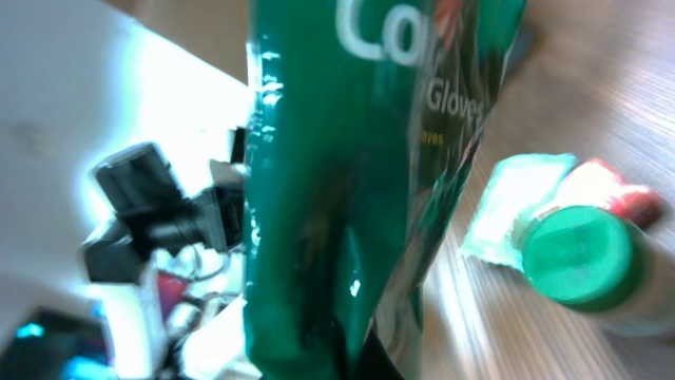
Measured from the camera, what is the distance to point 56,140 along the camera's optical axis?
262.2 cm

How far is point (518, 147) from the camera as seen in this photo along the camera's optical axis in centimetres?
40.1

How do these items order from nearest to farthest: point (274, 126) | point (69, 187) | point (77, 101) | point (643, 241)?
point (274, 126) < point (643, 241) < point (77, 101) < point (69, 187)

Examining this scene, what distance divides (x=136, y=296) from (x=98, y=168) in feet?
0.522

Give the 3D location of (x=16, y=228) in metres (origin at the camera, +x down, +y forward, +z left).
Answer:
(0.331, 2.811, 2.638)

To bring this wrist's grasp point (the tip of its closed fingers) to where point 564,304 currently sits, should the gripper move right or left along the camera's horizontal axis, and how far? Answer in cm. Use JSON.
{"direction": "right", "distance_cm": 14.2}

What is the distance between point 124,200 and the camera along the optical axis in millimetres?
364

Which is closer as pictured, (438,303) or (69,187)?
(438,303)

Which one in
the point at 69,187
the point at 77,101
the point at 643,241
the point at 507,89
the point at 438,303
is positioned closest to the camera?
the point at 643,241

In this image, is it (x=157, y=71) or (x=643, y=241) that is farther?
(x=157, y=71)

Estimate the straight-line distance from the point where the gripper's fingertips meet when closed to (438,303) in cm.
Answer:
35.2

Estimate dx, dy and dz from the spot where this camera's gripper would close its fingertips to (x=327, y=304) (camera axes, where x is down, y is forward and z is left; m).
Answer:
(-0.010, -0.022, 0.001)

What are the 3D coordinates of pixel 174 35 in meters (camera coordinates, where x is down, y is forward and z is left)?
(-0.337, 0.746, 0.351)

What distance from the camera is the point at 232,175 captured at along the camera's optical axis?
34.0 cm

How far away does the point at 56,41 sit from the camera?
2360 mm

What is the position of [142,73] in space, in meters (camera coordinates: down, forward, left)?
(-0.876, 2.582, 1.456)

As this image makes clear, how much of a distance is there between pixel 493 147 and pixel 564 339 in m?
0.243

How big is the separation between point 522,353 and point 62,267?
12.416ft

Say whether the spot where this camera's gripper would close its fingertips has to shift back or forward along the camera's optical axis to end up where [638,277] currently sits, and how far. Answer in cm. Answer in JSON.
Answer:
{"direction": "forward", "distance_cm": 9.5}

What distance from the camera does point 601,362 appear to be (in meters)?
0.245

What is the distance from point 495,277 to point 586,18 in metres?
0.318

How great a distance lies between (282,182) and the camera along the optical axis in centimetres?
6.3

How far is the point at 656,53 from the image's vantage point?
30.6cm

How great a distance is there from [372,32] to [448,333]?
1.269 ft

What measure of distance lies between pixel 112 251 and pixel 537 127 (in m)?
0.498

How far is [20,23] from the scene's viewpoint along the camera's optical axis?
7.493ft

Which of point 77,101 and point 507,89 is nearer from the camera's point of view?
point 507,89
